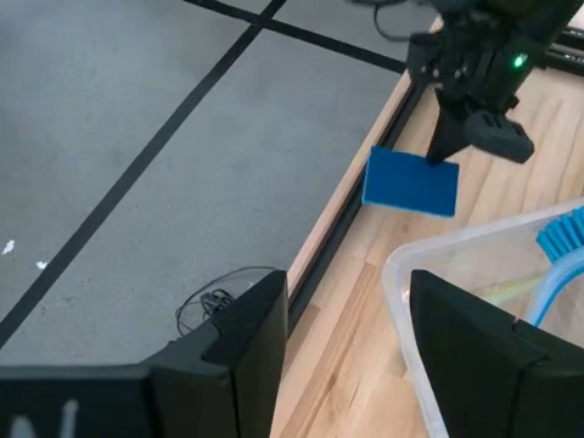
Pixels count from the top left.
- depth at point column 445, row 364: 81 millimetres.
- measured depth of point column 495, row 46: 326 millimetres.
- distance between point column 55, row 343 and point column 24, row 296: 235 millimetres.
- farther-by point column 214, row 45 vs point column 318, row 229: 1437 millimetres.
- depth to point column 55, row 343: 1357 millimetres.
